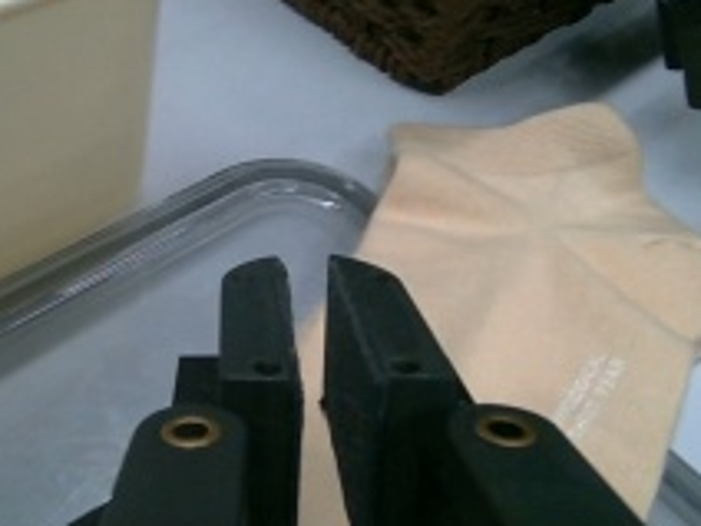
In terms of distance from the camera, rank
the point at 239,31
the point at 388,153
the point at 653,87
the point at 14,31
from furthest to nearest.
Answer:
the point at 653,87, the point at 239,31, the point at 388,153, the point at 14,31

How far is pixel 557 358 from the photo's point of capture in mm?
174

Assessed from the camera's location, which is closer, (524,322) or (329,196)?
(524,322)

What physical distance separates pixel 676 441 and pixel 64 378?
0.467 feet

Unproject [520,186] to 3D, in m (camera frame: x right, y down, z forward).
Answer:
(0.044, -0.020, 0.203)

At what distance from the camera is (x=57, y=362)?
155 millimetres

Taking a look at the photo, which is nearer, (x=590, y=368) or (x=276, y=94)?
(x=590, y=368)

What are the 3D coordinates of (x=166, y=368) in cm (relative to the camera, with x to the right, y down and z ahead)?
(-4.2, 2.4, 16.0)

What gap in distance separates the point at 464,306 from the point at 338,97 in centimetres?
9.1

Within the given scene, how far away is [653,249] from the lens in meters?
0.197

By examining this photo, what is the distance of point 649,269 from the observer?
0.194 m

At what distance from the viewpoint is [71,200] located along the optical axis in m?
0.161

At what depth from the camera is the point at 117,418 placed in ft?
0.494

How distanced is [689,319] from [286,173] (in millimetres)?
108

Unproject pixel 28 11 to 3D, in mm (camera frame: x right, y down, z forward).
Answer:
(-55, -43, 116)

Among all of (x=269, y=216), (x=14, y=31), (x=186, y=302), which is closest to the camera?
(x=14, y=31)

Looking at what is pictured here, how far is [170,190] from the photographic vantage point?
7.66 inches

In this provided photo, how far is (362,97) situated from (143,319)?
0.361ft

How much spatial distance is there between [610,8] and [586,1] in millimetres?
24

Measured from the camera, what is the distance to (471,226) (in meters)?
0.192

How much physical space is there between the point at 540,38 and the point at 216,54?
0.121 metres

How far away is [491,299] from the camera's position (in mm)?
180

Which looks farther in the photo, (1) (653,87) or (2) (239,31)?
(1) (653,87)
